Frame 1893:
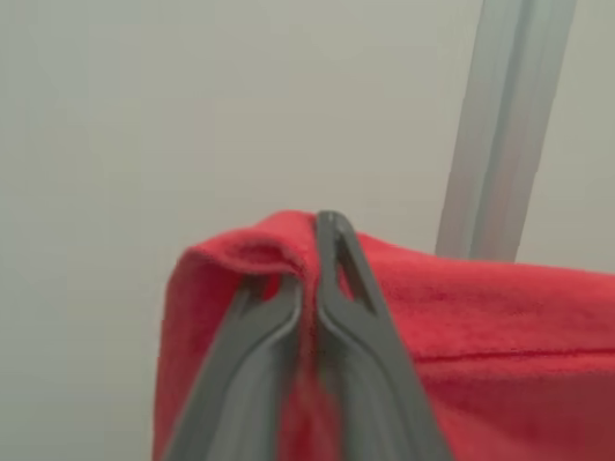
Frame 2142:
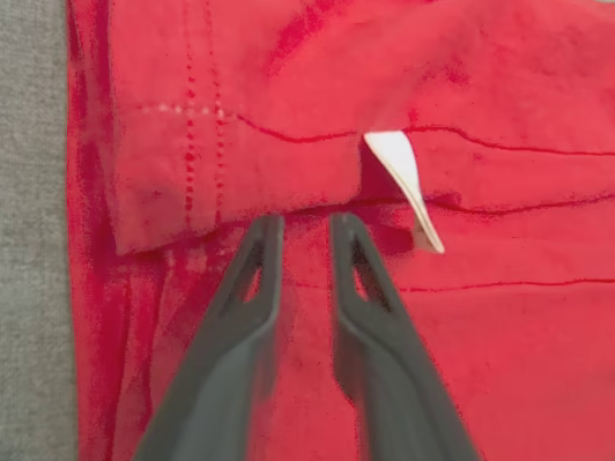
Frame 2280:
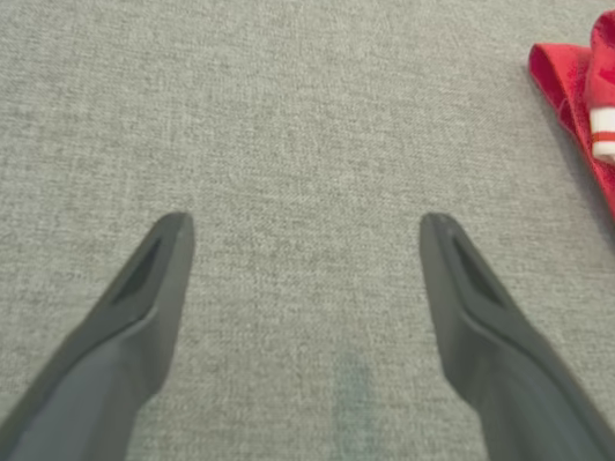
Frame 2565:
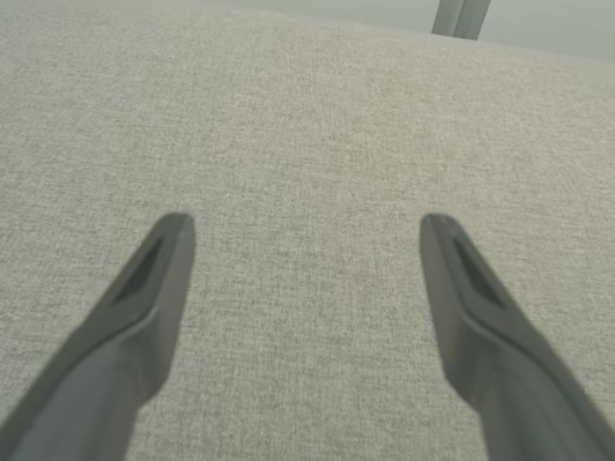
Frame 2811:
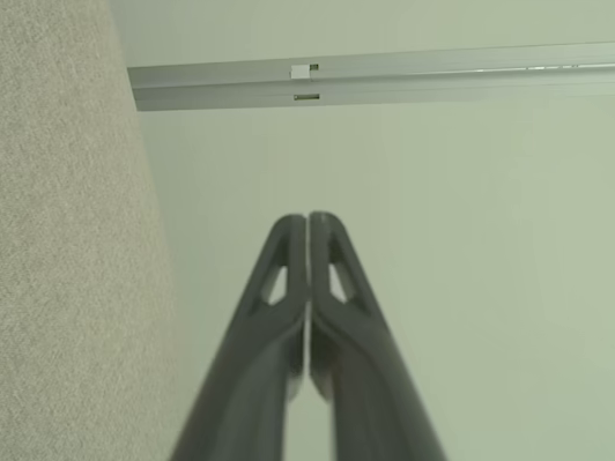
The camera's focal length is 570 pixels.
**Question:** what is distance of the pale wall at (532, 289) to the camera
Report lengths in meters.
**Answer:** 0.902

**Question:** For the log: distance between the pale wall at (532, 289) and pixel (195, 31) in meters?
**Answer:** 0.638

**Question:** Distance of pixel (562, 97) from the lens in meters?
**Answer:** 0.716

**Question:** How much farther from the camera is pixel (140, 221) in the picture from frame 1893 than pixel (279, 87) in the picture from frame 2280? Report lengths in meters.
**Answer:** 0.164

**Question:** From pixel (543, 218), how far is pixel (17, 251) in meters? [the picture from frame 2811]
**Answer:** 0.743

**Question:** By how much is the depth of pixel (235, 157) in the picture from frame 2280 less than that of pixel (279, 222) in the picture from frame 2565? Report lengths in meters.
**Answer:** 0.088

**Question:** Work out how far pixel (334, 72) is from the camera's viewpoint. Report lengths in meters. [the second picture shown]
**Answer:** 0.131

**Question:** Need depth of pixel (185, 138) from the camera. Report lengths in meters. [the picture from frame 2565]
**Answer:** 0.280

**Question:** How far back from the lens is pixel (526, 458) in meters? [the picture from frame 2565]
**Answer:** 0.069

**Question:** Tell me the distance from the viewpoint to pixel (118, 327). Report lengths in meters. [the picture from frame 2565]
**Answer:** 0.077

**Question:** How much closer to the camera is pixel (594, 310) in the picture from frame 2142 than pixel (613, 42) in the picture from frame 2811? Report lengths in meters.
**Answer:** 0.489

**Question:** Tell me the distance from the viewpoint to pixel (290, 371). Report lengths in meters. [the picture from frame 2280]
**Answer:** 0.129

